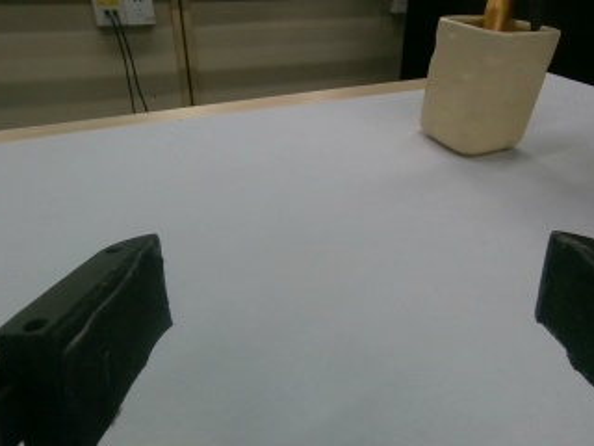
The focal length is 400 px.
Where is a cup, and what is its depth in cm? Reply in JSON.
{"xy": [487, 64], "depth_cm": 32.6}
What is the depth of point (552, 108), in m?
0.501
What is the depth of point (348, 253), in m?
0.255
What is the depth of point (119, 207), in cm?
28.6
